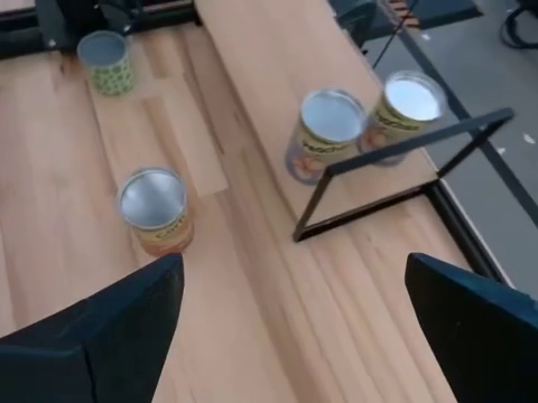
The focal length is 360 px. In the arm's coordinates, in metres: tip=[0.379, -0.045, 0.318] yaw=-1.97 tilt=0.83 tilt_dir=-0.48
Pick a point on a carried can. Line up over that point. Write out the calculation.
Carried can: at (409, 105)
Spot straight below the gripper: (249, 352)
Gap right in the picture: about 0.158 m
Gap up in the picture: about 0.233 m
Picture right, in the arm's axes = (cos(yaw), sin(yaw)) = (cos(-1.97), sin(-1.97)) = (-0.389, -0.921)
Picture up, in the arm's axes = (-sin(yaw), cos(yaw)) = (0.921, -0.389)
Move = gap right * picture right + gap up * picture up = 0.158 * (-0.389, -0.921) + 0.233 * (0.921, -0.389) = (0.153, -0.236) m
Target = tip + move = (0.379, -0.045) + (0.153, -0.236) = (0.532, -0.281) m
Distance to move = sqrt(0.153^2 + (-0.236)^2) = 0.281 m
Already lined up (within 0.02 m)? 0.281 >= 0.02, so no
